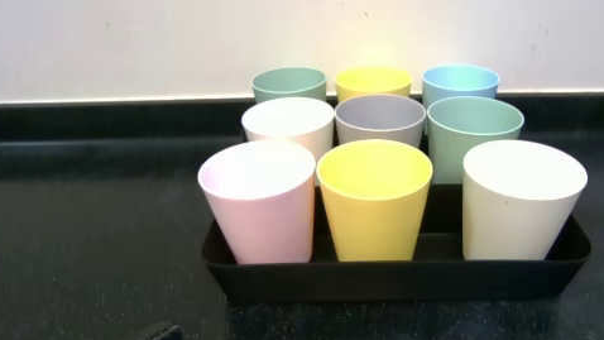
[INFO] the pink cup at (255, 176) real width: 6.6 cm
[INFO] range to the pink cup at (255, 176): 29.0 cm
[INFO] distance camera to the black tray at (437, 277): 27.6 cm
